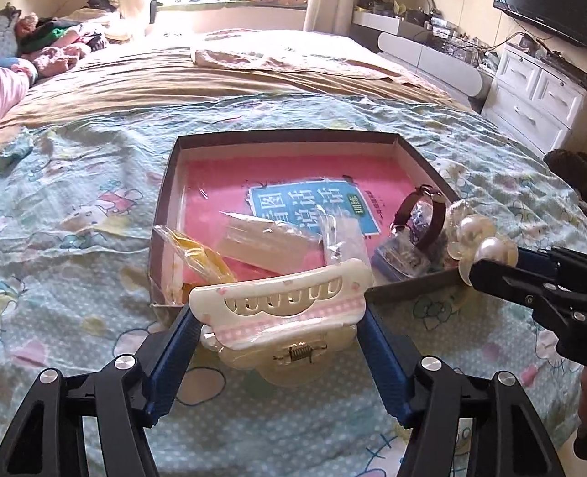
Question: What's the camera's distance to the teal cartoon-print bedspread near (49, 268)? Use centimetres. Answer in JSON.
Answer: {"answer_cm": 19.1}

